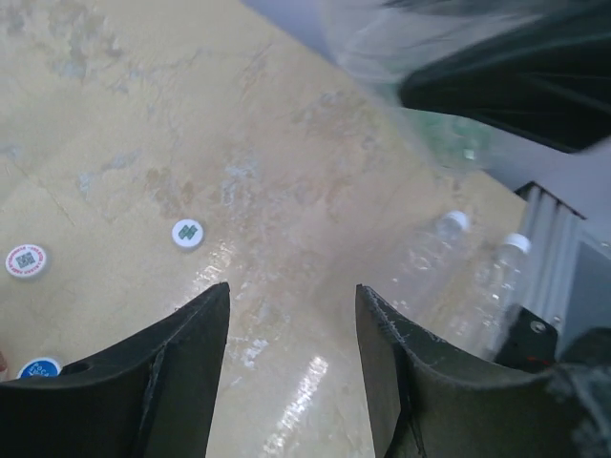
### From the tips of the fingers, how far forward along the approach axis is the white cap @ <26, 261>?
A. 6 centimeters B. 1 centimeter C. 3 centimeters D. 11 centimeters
D

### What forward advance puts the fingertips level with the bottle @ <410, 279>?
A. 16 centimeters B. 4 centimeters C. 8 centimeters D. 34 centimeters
A

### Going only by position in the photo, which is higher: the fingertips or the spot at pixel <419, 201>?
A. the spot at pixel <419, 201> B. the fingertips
A

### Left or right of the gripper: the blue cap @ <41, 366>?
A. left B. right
A

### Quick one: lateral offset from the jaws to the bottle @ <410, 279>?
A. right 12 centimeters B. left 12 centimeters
A

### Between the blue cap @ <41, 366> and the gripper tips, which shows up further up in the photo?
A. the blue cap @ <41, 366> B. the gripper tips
B

